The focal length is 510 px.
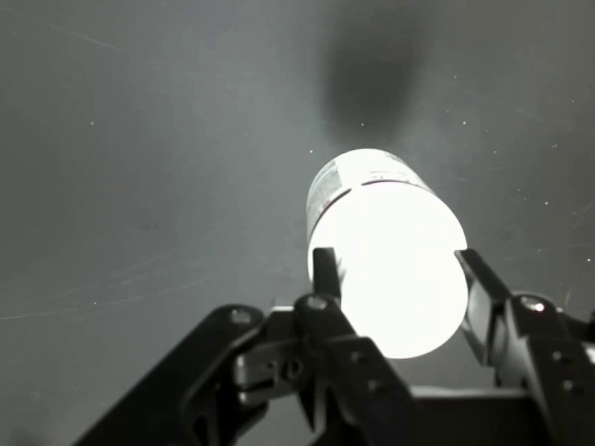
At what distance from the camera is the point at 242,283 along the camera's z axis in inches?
15.21

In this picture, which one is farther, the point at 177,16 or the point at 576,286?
the point at 576,286

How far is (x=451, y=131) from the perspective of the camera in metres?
0.327

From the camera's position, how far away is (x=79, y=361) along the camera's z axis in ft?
1.415

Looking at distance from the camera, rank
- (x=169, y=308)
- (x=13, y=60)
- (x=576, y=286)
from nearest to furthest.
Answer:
(x=13, y=60)
(x=576, y=286)
(x=169, y=308)

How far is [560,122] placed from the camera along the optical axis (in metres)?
0.319

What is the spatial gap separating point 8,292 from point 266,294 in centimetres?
20.7

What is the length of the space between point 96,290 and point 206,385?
336 millimetres

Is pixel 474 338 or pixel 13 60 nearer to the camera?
pixel 474 338

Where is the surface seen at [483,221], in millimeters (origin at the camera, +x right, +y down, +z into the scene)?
(130, -1, 350)

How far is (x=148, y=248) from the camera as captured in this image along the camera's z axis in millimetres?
381

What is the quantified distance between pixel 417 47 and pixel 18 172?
287 mm

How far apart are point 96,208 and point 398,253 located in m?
0.272

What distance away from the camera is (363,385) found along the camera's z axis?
0.089m

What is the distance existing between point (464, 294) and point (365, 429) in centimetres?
9.2

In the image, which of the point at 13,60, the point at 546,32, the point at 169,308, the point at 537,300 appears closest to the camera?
the point at 537,300

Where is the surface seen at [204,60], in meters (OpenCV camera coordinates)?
(-0.059, -0.104, 0.323)

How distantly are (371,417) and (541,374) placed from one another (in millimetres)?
36

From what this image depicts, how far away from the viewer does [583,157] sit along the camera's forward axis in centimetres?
32.6

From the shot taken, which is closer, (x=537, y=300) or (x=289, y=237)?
(x=537, y=300)

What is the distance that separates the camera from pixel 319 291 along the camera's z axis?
13.5 cm

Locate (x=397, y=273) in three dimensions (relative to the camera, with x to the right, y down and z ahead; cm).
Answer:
(3.3, 1.7, 16.6)

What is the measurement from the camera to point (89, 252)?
386mm
